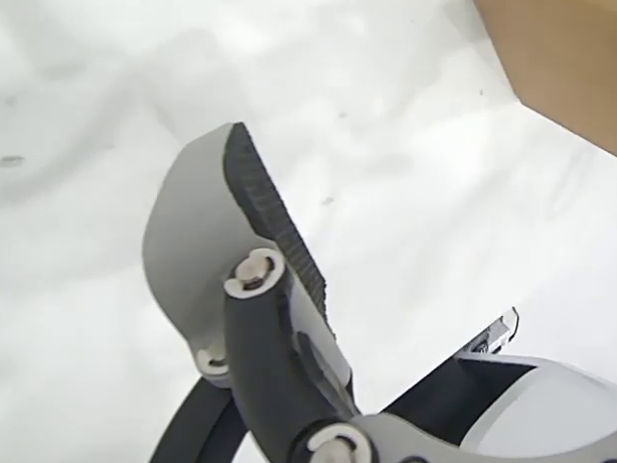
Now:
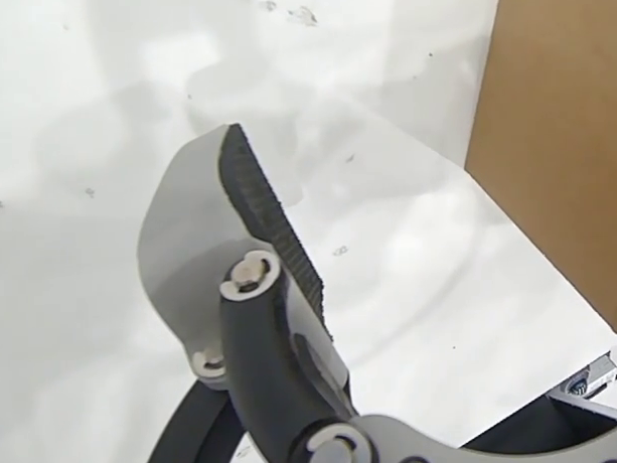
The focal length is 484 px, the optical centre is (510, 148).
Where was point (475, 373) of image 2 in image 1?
[428, 315]
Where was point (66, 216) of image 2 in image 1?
[87, 170]
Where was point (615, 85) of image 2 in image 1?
[581, 47]
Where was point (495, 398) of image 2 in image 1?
[442, 337]
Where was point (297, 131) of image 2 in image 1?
[301, 88]
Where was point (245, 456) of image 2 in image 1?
hidden
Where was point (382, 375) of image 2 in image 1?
[352, 320]
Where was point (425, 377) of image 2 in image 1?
[387, 320]
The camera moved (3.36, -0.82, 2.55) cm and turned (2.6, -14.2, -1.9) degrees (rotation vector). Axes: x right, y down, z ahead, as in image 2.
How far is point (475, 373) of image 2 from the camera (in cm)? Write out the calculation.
Same point in image 1: (428, 315)
Lens distortion: small
With the camera's turn undone = (428, 315) rotated by (-2.6, 14.2, 1.9) degrees = (543, 337)
Shift in x = 543 - 475 = 68 px
Pixels from centre = 543 - 510 = 33 px
Depth = (focal length * move right - pixels from centre * move ahead) / shift = (484 * 3.36 - 33 * 2.55) / 68 = (1626.24 - 84.15) / 68 = 1542.09 / 68 = 22.7 cm
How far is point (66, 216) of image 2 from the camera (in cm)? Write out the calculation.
Same point in image 1: (87, 170)
Lens distortion: too large to triangulate
Estimated depth: about 11.1 cm
